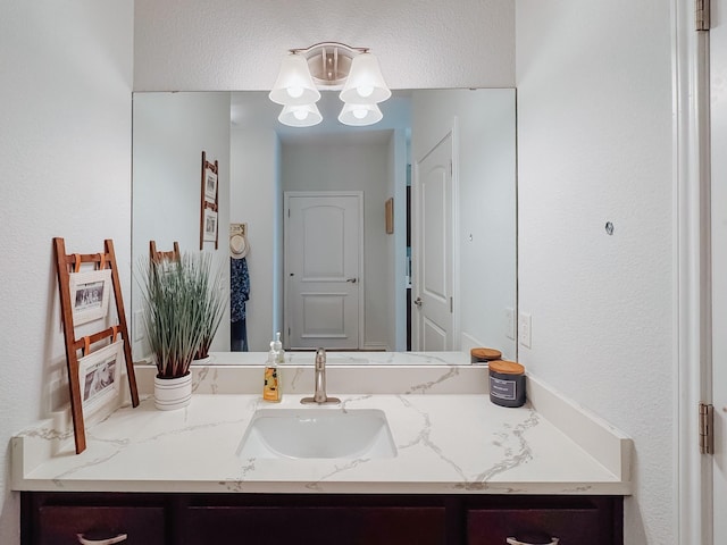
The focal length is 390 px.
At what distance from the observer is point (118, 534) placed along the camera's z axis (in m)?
0.86

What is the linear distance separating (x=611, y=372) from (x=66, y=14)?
64.9 inches

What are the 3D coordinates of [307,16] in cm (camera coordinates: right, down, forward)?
(-20, -93, 142)

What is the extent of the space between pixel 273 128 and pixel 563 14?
1021mm

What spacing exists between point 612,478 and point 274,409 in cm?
92

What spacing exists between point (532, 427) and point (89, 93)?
161 centimetres

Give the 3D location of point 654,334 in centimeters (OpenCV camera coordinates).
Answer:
(57, 12, 76)

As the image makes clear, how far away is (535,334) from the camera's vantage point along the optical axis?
4.15 ft

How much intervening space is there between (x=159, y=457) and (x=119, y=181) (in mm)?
919

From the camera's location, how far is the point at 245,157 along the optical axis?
152cm

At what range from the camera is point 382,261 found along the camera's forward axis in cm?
160

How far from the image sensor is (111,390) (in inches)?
46.6

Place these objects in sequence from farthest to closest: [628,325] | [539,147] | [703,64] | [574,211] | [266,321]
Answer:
[266,321]
[539,147]
[574,211]
[628,325]
[703,64]

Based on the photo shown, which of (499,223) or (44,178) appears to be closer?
(44,178)

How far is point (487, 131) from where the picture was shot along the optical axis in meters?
1.44

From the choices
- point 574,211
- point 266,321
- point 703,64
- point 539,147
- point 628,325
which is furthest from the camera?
point 266,321

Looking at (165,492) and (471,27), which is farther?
(471,27)

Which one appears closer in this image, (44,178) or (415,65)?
(44,178)

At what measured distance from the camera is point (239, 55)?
4.66ft

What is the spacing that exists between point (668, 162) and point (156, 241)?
1504 millimetres

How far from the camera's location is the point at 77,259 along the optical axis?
1063 millimetres

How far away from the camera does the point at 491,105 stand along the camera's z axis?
1427 mm

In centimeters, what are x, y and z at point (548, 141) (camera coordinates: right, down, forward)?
(56, -40, 118)
